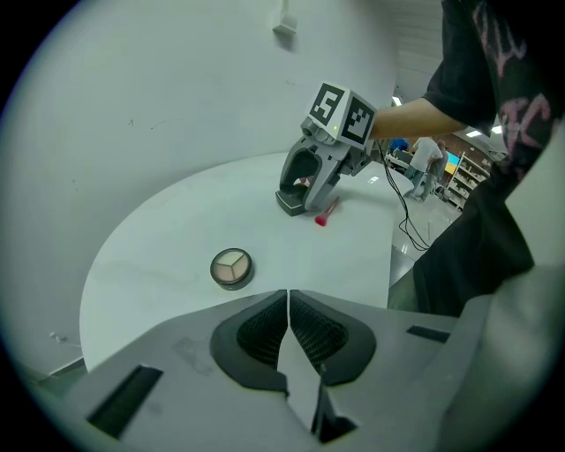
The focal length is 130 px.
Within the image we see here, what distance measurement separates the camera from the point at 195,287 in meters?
0.136

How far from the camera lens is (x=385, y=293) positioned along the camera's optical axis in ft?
0.447

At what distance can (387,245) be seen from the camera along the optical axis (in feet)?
0.639

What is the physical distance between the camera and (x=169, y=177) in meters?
0.343

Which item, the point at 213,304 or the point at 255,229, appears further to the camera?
the point at 255,229

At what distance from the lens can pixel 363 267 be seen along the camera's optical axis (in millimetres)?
165

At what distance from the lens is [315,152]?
0.647ft

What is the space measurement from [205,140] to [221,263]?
0.432m

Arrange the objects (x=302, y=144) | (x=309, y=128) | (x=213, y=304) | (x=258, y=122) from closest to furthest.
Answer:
(x=213, y=304), (x=309, y=128), (x=302, y=144), (x=258, y=122)

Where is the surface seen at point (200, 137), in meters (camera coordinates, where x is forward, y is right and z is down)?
(0.343, -0.269, -0.286)

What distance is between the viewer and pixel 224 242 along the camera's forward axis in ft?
0.620

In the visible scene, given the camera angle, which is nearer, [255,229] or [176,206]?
[255,229]

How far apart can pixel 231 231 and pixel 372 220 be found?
0.871ft

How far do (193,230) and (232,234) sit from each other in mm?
72

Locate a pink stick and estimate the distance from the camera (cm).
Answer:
[324, 216], 23.4 cm

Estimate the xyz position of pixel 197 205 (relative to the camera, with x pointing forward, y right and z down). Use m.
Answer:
(0.254, -0.186, -0.044)

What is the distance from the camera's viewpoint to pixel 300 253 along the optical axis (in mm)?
181

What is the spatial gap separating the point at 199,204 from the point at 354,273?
0.313 m
